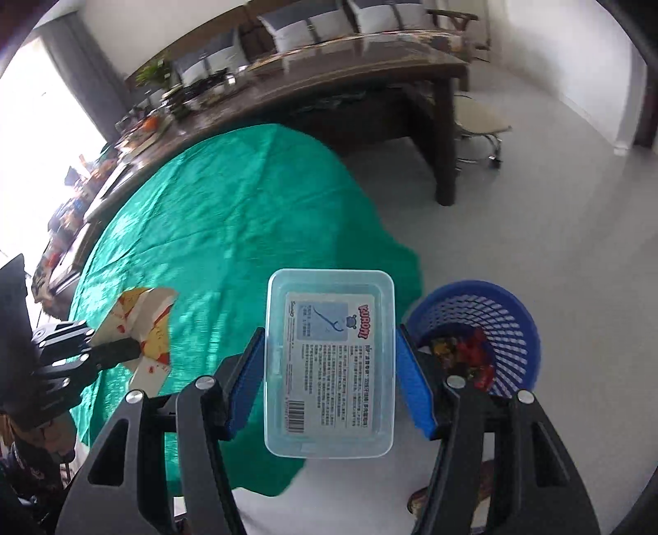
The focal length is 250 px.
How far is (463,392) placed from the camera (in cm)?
6.8

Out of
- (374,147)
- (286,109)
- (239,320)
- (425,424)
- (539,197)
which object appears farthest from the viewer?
(374,147)

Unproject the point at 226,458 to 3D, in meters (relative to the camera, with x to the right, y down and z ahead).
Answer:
(-0.087, 0.159, 0.162)

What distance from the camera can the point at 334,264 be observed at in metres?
0.229

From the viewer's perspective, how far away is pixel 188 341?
0.749ft

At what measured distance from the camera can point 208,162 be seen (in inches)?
17.11

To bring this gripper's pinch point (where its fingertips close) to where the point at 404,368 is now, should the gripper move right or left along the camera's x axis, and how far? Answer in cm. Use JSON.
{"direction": "right", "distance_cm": 3.2}

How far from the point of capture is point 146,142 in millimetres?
658

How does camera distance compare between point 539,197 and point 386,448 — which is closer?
point 386,448

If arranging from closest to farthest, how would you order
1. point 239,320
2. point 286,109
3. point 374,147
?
point 239,320, point 286,109, point 374,147

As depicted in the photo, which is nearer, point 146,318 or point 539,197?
point 146,318

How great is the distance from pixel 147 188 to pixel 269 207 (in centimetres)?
46.2

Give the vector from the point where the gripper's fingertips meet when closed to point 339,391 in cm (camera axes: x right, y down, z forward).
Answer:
(0.4, 1.6, -2.6)

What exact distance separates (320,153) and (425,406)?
338mm

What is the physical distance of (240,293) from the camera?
240 millimetres

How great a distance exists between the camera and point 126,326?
141mm

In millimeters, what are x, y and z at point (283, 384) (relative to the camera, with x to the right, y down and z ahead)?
(-20, 50, 104)

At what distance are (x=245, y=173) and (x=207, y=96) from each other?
0.528 metres

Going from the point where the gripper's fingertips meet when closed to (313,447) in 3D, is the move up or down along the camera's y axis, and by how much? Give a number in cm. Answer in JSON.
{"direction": "down", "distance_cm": 4.1}

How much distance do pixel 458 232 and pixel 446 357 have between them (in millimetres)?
421

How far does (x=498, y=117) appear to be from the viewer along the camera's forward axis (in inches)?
26.21

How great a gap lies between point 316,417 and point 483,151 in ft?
3.866

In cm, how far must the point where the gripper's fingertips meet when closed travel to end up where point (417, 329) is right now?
36.0

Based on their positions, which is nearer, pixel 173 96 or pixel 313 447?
pixel 313 447

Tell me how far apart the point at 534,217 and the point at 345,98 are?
82.2 cm

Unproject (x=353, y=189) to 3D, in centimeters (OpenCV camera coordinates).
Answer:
(3.2, -10.1, 29.7)

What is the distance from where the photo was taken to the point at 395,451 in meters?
0.494
